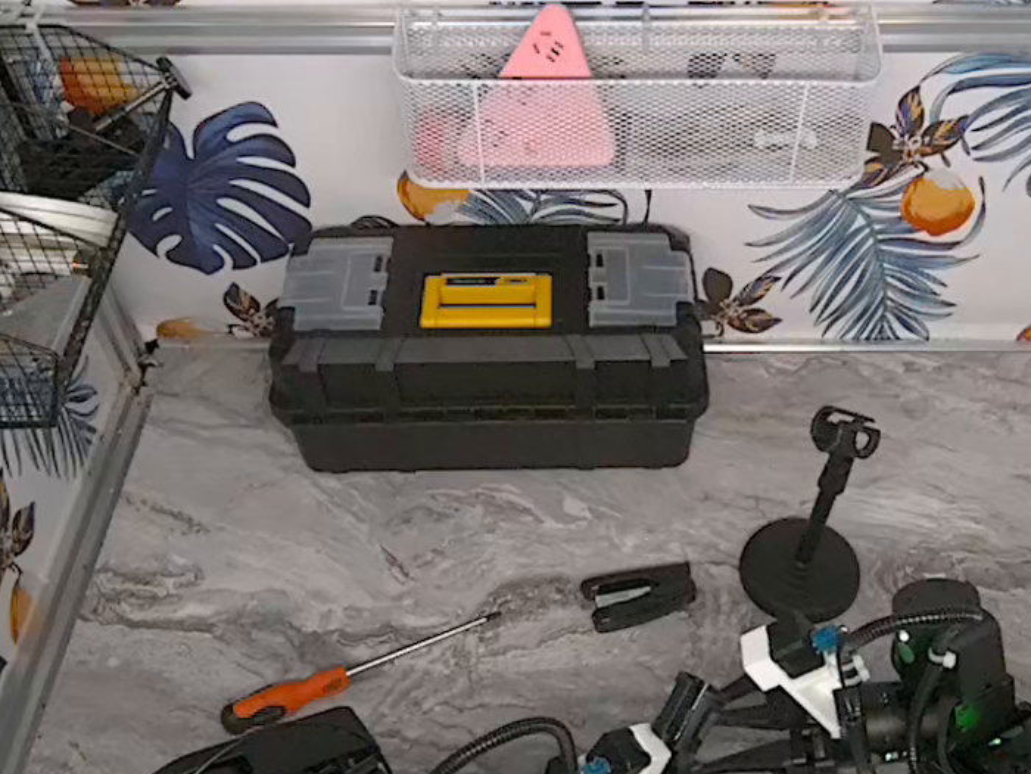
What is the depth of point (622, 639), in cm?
100.2
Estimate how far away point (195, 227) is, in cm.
115.4
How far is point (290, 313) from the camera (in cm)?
102.1
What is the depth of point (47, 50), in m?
0.95
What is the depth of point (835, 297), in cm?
122.7
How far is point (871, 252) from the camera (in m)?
1.18
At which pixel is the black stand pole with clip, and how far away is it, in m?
(847, 437), 0.891 m
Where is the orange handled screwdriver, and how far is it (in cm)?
(264, 699), 93.9 cm
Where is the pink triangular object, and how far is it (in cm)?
(544, 108), 91.4 cm
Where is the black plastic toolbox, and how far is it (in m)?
(396, 345), 0.999 m
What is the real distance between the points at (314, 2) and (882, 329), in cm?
70.4
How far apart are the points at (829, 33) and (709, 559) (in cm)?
48.3
